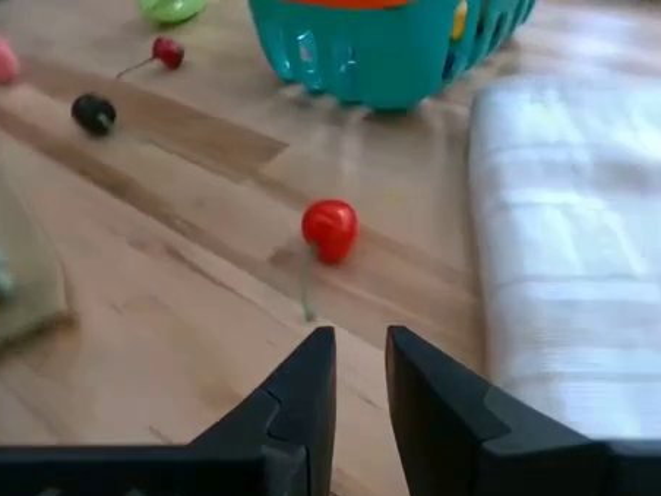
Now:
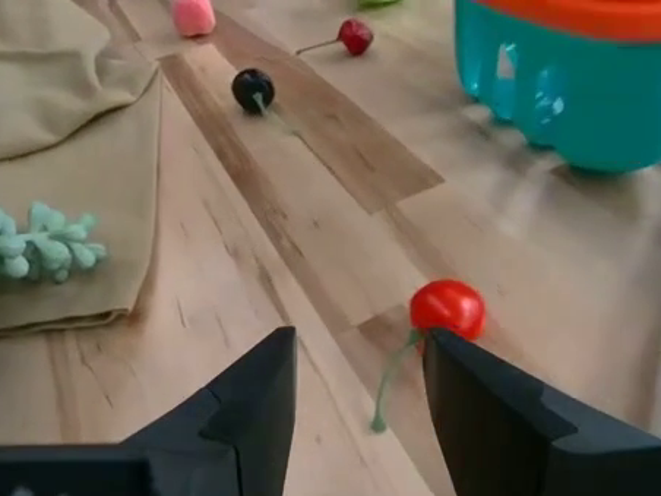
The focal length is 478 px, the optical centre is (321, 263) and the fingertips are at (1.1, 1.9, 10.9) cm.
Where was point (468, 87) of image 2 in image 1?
[280, 71]
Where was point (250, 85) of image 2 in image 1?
[91, 108]
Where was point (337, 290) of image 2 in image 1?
[239, 243]
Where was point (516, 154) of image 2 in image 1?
[334, 113]
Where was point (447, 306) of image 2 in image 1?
[329, 217]
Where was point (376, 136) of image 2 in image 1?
[220, 126]
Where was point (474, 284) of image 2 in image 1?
[343, 199]
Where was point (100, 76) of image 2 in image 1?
out of view
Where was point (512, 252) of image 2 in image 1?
[357, 180]
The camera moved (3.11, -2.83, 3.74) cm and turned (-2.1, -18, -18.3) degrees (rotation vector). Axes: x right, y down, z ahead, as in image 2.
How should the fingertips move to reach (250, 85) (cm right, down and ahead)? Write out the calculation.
Same point in image 1: (91, 108)
Lens distortion: small
Without the rotation = (91, 108) rotated by (2.1, 18, 18.3) degrees = (309, 64)
Disparity in x = 309 - 250 = 59 px
Pixels from centre = 309 - 321 = -12 px
Depth = (focal length × move right - pixels from centre × move ahead) / disparity = (478 × 3.11 - (-12) × 3.74) / 59 = (1486.58 - (-44.88)) / 59 = 1531.46 / 59 = 26.0 cm
Right of the camera = (x - centre x) × depth / focal length = (250 - 321) × 26.0 / 478 = -3.9 cm
Down from the camera = (y - centre y) × depth / focal length = (85 - 263) × 26.0 / 478 = -9.7 cm
From the fingertips = (right, down, depth) - fingertips = (-3.9, -9.7, 26.0) - (1.1, 1.9, 10.9) = (-5.0, -11.6, 15.1) cm
Would closing now pinch that exact spot? no
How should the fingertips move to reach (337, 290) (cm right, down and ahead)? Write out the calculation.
Same point in image 1: (239, 243)
Lens distortion: small
Without the rotation = (239, 243) rotated by (2.1, 18, 18.3) degrees = (401, 225)
Disparity in y = 225 - 290 = -65 px
Pixels from centre = 225 - 263 = -38 px
Depth = (focal length × move down - pixels from centre × move ahead) / disparity = (478 × (-2.83) - (-38) × 3.74) / (-65) = (-1352.74 - (-142.12)) / (-65) = -1210.62 / (-65) = 18.6 cm
Right of the camera = (x - centre x) × depth / focal length = (337 - 321) × 18.6 / 478 = 0.6 cm
Down from the camera = (y - centre y) × depth / focal length = (290 - 263) × 18.6 / 478 = 1.1 cm
From the fingertips = (right, down, depth) - fingertips = (0.6, 1.1, 18.6) - (1.1, 1.9, 10.9) = (-0.5, -0.8, 7.7) cm
Would closing now pinch that exact spot? no
